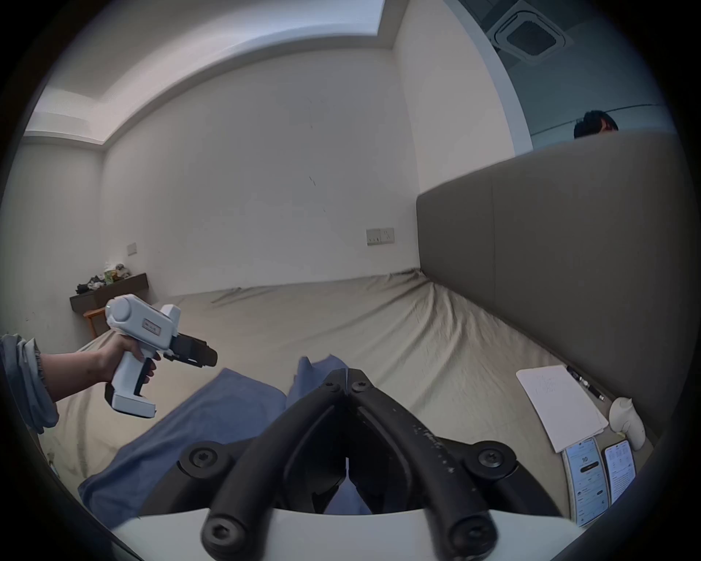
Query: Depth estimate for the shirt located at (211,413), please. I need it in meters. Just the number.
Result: 0.303
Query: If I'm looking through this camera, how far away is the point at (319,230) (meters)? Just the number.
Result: 1.262
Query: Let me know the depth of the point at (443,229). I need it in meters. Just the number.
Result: 0.884
